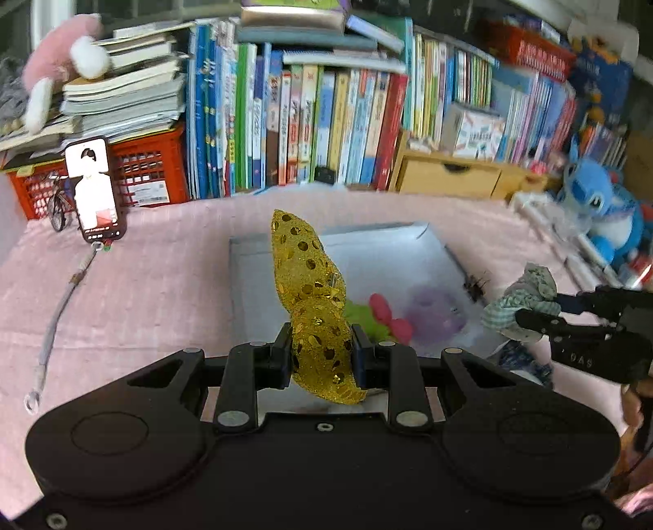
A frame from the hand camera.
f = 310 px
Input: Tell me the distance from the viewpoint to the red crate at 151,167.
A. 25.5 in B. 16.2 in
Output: B. 16.2 in
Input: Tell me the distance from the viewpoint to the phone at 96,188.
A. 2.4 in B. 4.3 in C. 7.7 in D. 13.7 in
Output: D. 13.7 in
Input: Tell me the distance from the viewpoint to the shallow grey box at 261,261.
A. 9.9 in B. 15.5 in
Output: B. 15.5 in
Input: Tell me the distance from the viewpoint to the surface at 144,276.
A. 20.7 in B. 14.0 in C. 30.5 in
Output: B. 14.0 in
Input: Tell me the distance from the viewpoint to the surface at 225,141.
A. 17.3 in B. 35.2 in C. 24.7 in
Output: A. 17.3 in
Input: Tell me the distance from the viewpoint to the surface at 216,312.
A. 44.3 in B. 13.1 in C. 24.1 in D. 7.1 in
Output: B. 13.1 in
